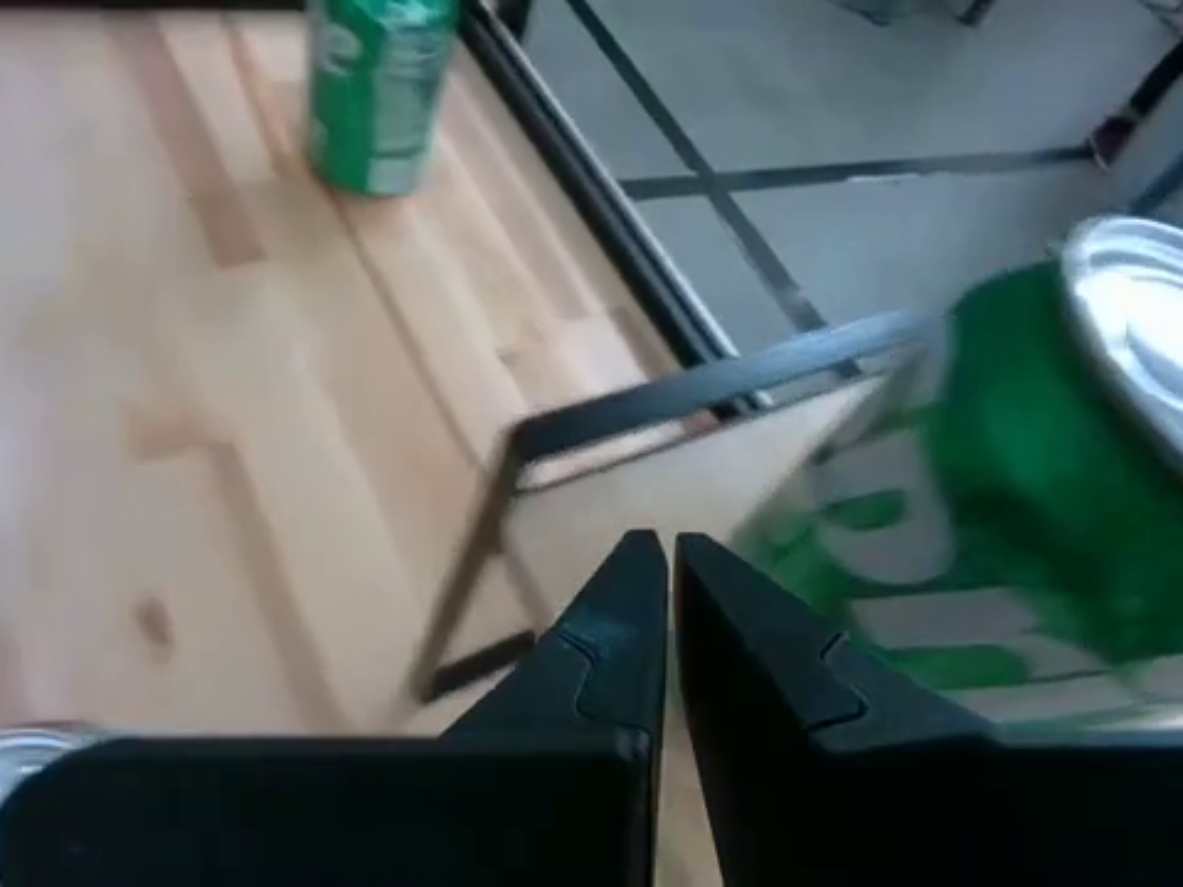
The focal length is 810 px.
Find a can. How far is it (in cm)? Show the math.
Pixel: (380, 40)
Edge pixels: (306, 95), (437, 99)
Span in pixels = sqrt((437 - 306)^2 + (99 - 95)^2) = 131 px
Physical span ≈ 6.4 cm
Distance from the camera = focal length * physical span / span in pixels = 810 * 6.4 / 131 = 39.6 cm
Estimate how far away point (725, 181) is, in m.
2.06
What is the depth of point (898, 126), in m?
2.53
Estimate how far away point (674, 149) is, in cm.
206.6
